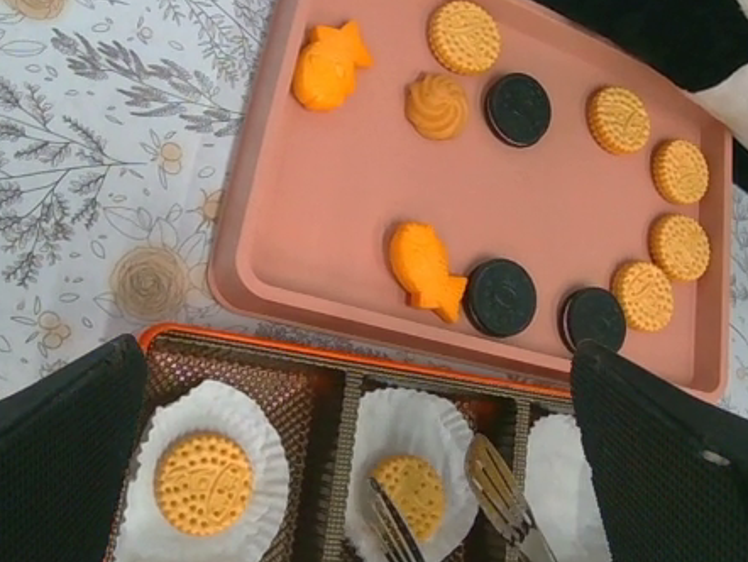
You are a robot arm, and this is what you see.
Vertical direction in the photo, the pink tray at pixel (327, 210) to the liner: down.
The cookie is out of line with the gripper, and to fix that it must be moved in the image to the left.
Along the image's vertical axis, the pink tray at pixel (327, 210) is displaced from the cookie in this direction: up.
The gripper lines up with the pink tray at pixel (327, 210) by moving to the left.
